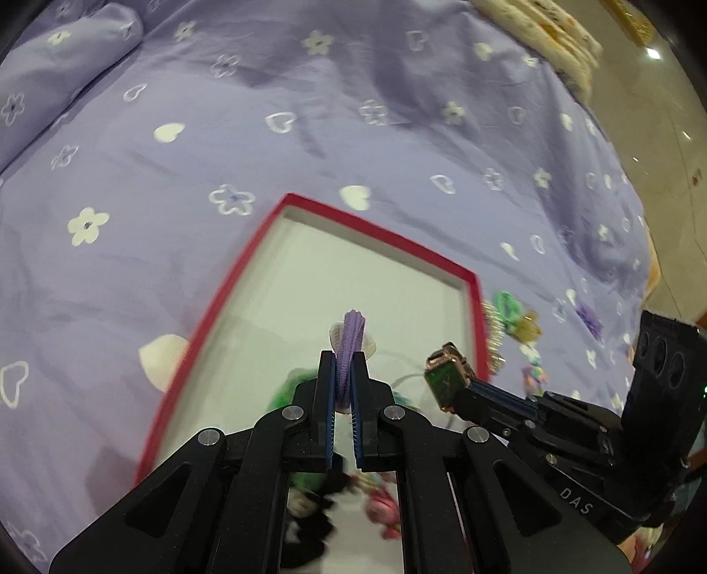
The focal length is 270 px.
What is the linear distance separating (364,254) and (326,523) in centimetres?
22.8

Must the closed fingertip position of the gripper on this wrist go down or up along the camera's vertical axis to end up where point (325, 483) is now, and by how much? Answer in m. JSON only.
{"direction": "down", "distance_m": 0.072}

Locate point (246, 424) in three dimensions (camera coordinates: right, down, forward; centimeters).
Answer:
(-5.7, 8.1, 14.4)

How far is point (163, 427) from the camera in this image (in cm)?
11.1

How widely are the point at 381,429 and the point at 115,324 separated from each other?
177mm

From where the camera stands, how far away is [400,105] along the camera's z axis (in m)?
0.339

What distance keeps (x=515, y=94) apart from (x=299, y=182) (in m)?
0.448

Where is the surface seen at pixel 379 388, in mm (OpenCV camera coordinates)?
(14, 35, 94)

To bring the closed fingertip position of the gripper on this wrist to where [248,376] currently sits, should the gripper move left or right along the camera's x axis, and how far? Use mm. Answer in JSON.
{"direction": "left", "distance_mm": 59}

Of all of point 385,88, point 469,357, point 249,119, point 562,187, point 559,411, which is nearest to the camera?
point 559,411

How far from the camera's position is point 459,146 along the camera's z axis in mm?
381

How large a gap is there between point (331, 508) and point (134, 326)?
172mm

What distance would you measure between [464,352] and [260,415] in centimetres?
18.7

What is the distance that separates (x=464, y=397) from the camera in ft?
0.460

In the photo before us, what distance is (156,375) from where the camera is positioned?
0.446ft

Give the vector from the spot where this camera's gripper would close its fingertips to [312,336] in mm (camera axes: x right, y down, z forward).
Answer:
(-21, -2, 65)

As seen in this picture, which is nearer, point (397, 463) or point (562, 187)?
point (397, 463)

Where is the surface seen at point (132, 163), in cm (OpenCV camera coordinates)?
(-21.7, -13.3, 19.8)

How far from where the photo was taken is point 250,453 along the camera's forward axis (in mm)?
61

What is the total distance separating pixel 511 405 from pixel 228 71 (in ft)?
1.598

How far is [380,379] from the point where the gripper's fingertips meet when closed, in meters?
0.076

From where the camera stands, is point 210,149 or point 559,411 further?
point 210,149

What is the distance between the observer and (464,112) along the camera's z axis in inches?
13.84

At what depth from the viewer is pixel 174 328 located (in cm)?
15.6

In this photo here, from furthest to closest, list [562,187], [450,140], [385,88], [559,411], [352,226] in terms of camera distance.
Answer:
[562,187]
[450,140]
[385,88]
[352,226]
[559,411]

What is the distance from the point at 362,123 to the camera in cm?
33.3
